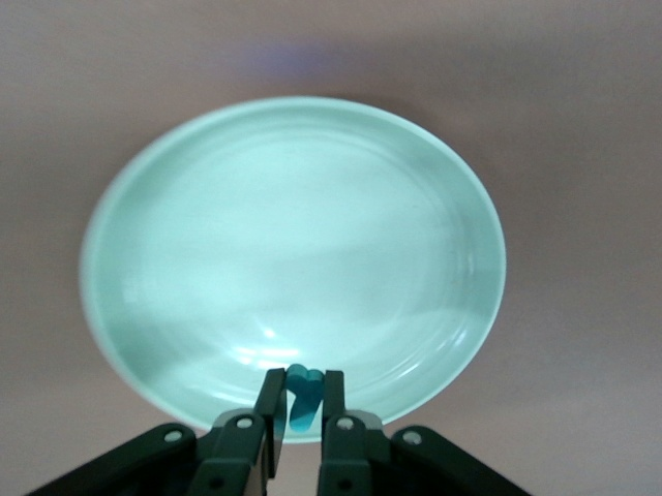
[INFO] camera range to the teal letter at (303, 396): 151 millimeters
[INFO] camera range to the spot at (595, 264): 231 millimeters
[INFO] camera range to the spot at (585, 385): 282 millimeters
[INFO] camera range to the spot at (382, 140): 172 millimeters
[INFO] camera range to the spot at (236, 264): 203 millimeters
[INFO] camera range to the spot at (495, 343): 253 millimeters
